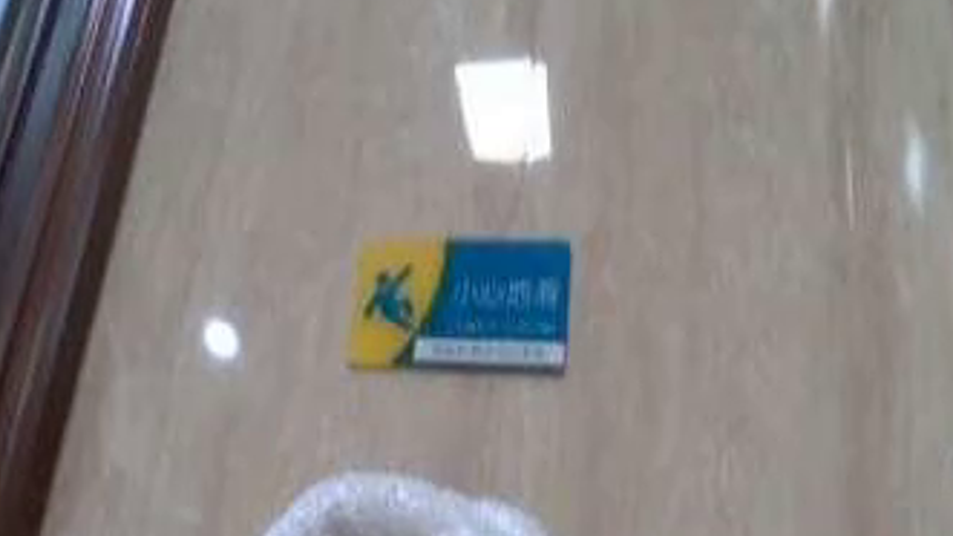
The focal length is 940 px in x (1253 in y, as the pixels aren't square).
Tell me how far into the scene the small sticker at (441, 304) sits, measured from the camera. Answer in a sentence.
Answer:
The distance between the lens and the small sticker at (441, 304) is 47.8 centimetres.
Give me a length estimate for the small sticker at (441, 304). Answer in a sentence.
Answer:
The real-world length of the small sticker at (441, 304) comes to approximately 11.0 centimetres.
